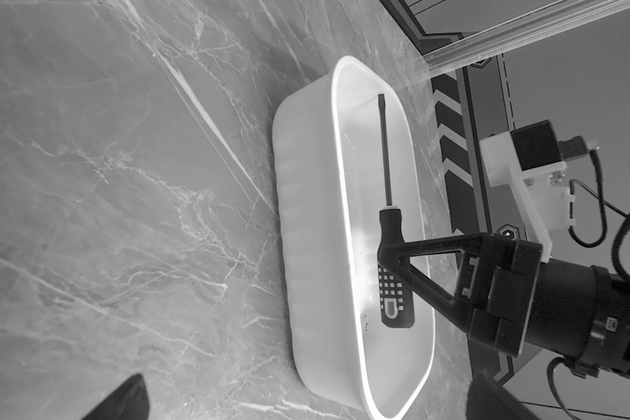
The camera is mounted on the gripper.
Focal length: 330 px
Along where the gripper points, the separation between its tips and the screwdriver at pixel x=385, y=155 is 22.1 cm.
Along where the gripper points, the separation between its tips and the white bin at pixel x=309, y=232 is 13.2 cm.
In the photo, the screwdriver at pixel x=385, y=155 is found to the right of the gripper.
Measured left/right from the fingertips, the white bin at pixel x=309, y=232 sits 0.1 cm to the right.
